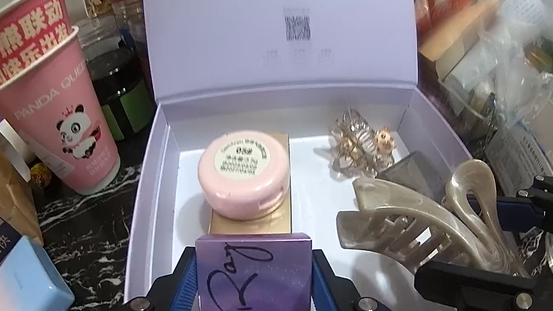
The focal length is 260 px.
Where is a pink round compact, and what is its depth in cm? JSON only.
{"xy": [244, 177], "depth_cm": 13.0}
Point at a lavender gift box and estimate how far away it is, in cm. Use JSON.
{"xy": [150, 205], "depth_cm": 14.6}
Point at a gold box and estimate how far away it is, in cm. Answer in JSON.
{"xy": [282, 226], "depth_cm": 13.8}
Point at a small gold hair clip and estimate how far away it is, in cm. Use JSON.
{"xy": [362, 147], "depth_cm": 18.4}
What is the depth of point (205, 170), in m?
0.134
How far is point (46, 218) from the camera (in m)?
0.197
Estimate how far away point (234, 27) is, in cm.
16.4
